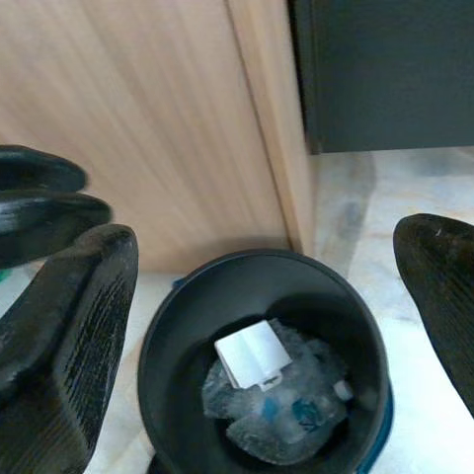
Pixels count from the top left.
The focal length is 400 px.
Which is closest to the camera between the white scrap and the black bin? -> the black bin
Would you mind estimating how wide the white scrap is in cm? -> ~10.2 cm
